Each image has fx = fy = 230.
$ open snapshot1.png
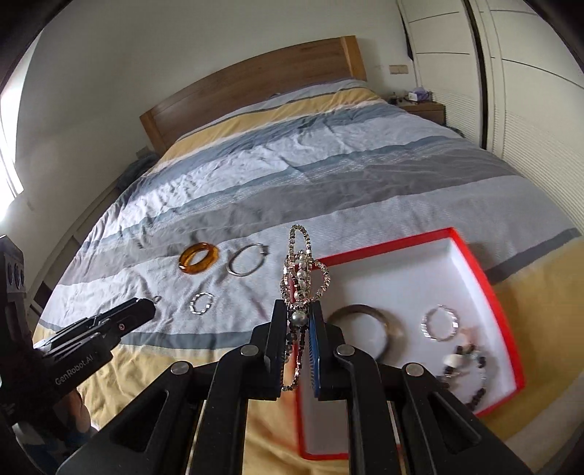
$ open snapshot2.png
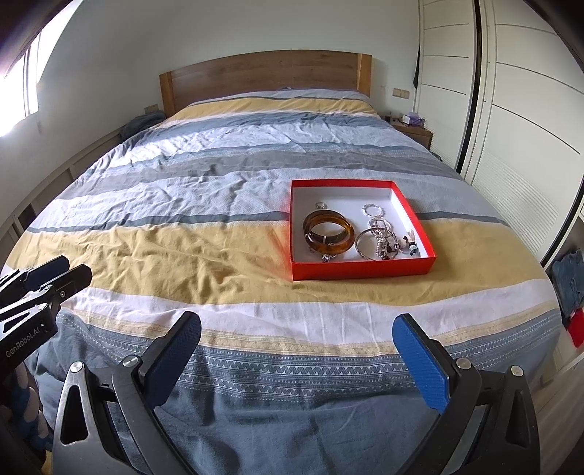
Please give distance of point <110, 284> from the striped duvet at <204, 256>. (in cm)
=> Approximately 18.0 cm
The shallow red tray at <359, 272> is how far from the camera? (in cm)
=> Approximately 28.0 cm
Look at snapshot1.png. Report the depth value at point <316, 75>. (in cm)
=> Approximately 129.2 cm
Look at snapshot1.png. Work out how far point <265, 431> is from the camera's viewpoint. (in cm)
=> Approximately 16.4 cm
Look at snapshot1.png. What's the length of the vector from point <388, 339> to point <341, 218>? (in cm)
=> Approximately 20.0 cm
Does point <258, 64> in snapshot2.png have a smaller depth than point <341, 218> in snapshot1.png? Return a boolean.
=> False
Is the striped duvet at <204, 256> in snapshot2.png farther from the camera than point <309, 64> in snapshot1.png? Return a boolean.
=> False
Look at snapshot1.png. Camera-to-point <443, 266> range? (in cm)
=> Approximately 23.4 cm
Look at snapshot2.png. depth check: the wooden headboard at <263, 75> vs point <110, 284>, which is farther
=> The wooden headboard at <263, 75>
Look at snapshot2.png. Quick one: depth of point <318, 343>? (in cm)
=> Approximately 22.1 cm
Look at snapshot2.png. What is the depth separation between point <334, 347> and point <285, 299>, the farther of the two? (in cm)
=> Approximately 5.0 cm
